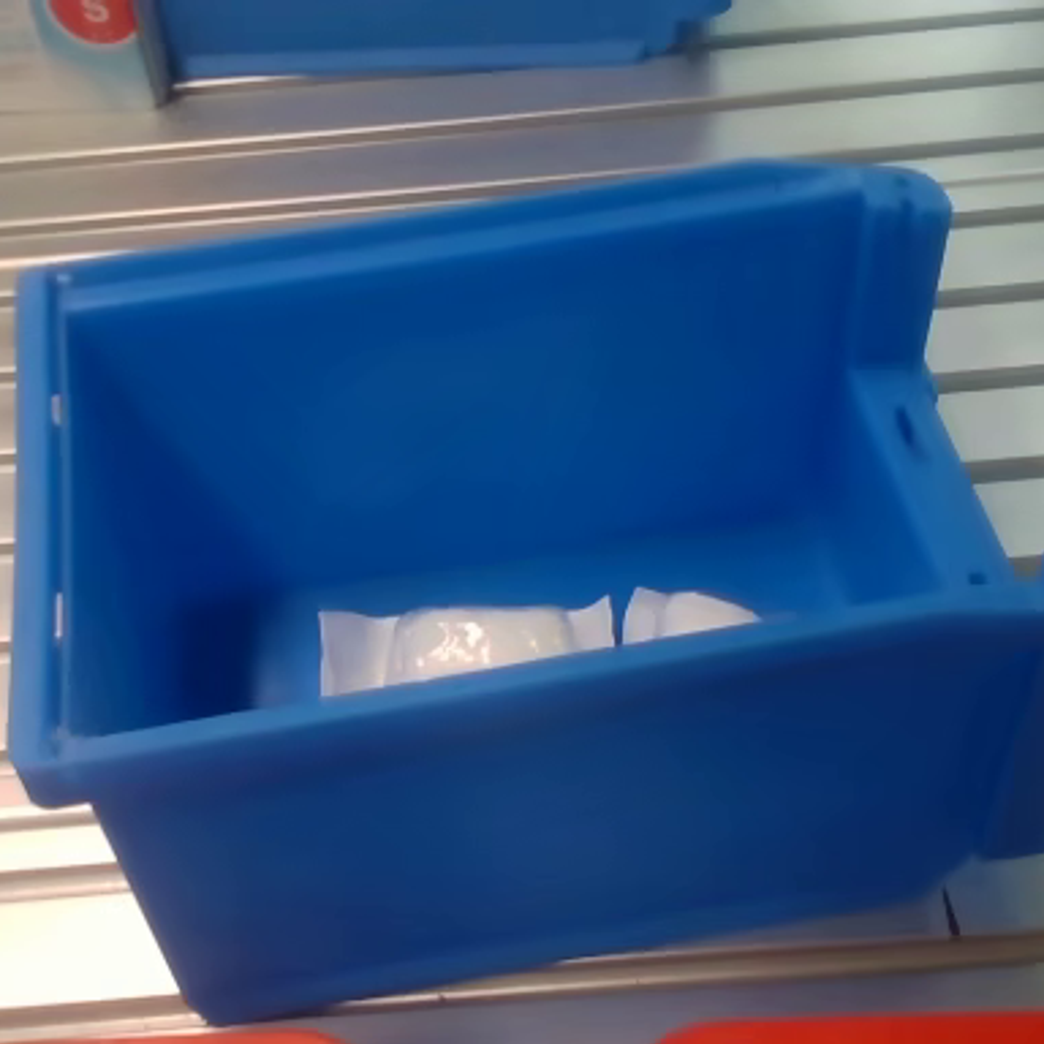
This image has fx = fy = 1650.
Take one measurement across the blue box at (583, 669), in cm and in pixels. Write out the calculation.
True size: about 18.9 cm
Edges: (514, 202), (625, 949)
Apparent size = sqrt((625 - 514)^2 + (949 - 202)^2) = 755 px
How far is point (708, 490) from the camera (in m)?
0.492
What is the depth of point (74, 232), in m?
0.614
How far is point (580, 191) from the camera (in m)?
0.416
